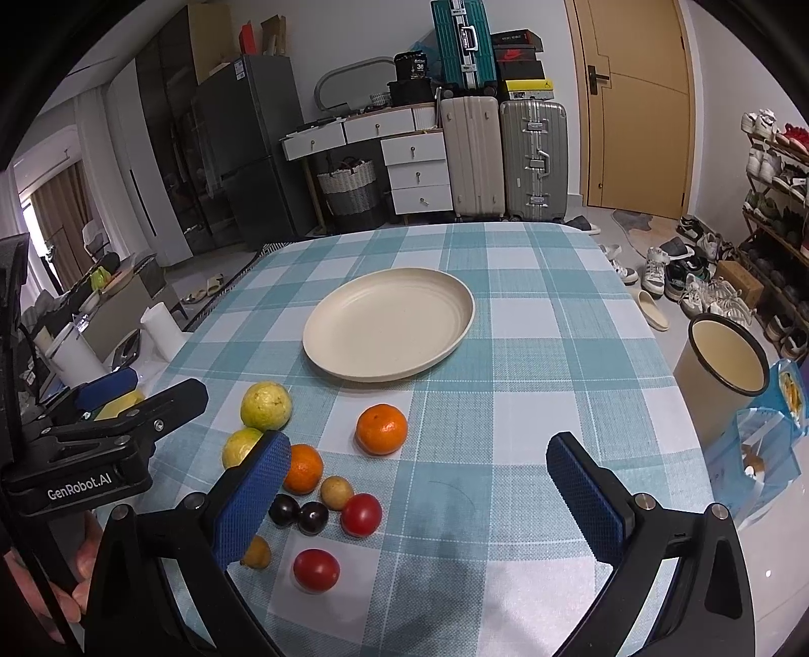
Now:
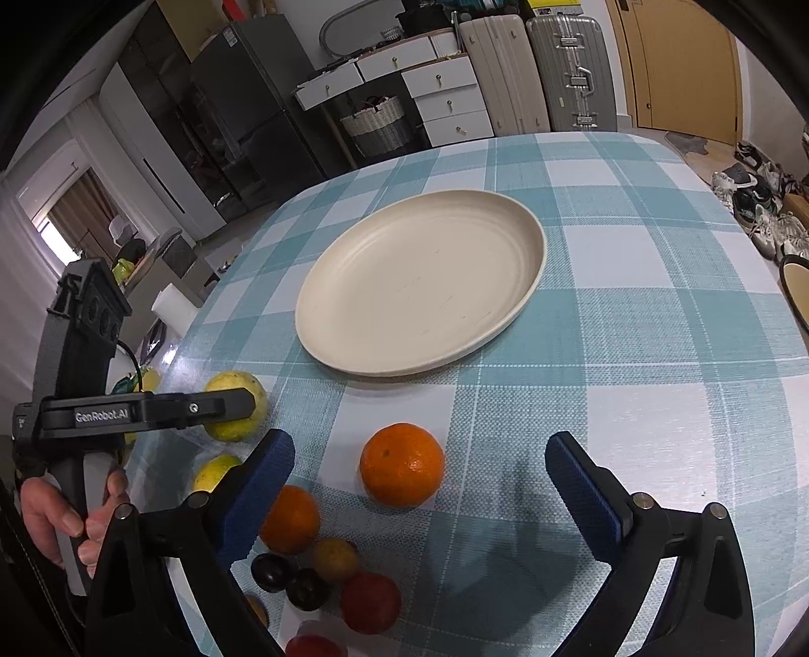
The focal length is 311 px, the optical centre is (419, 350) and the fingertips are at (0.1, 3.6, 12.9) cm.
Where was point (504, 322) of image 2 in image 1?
[443, 353]
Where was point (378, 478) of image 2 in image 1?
[370, 433]
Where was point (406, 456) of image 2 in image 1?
[387, 419]
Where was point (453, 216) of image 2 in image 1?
[416, 287]
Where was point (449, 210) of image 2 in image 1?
[414, 282]
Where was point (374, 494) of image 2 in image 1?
[364, 446]
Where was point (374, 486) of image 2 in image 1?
[367, 438]
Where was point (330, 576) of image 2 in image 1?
[334, 499]
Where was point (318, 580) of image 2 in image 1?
[322, 507]
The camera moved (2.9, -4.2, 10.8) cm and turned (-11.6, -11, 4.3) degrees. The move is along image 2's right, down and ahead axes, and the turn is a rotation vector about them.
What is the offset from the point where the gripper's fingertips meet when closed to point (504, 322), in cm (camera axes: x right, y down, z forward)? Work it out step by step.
Same point in image 1: (443, 353)
Lens distortion: small
Without the rotation = (443, 353) rotated by (11.6, 11, -4.3) degrees = (504, 284)
Disparity in y = 284 - 322 = -38 px
Pixels from centre = 284 - 350 = -66 px
Depth = (focal length · move down - pixels from centre · move ahead) / disparity = (311 · (-4.2) - (-66) · 10.8) / (-38) = (-1306.2 - (-712.8)) / (-38) = -593.4 / (-38) = 15.6 cm
Right of the camera = (x - centre x) · depth / focal length = (504 - 419) · 15.6 / 311 = 4.3 cm
Down from the camera = (y - centre y) · depth / focal length = (322 - 350) · 15.6 / 311 = -1.4 cm
From the fingertips = (right, down, depth) - fingertips = (4.3, -1.4, 15.6) - (0.1, 3.6, 12.9) = (4.2, -5.0, 2.7) cm
Would the fingertips close on that exact spot? no
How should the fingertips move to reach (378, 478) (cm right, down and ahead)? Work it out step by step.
Same point in image 1: (370, 433)
Lens distortion: small
Without the rotation = (370, 433) rotated by (11.6, 11, -4.3) degrees = (435, 369)
Disparity in y = 369 - 478 = -109 px
Pixels from centre = 369 - 350 = 19 px
Depth = (focal length · move down - pixels from centre · move ahead) / disparity = (311 · (-4.2) - 19 · 10.8) / (-109) = (-1306.2 - 205.2) / (-109) = -1511.4 / (-109) = 13.9 cm
Right of the camera ≈ -1.9 cm
Down from the camera ≈ 6.1 cm
From the fingertips = (right, down, depth) - fingertips = (-1.9, 6.1, 13.9) - (0.1, 3.6, 12.9) = (-2.0, 2.5, 1.0) cm
Would the fingertips close on that exact spot? no
